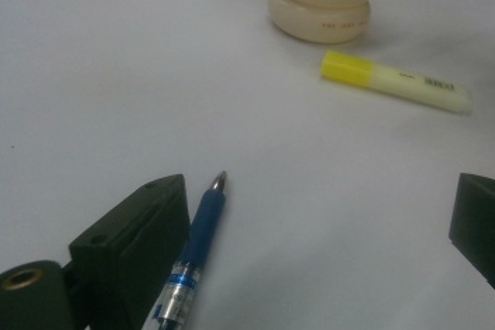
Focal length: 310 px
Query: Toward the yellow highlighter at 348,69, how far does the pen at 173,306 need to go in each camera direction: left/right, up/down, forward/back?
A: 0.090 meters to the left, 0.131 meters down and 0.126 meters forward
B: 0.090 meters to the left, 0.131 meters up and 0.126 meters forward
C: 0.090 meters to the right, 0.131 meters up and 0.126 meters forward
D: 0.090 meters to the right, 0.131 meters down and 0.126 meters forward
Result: C
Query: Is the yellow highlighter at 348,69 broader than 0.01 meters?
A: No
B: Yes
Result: B
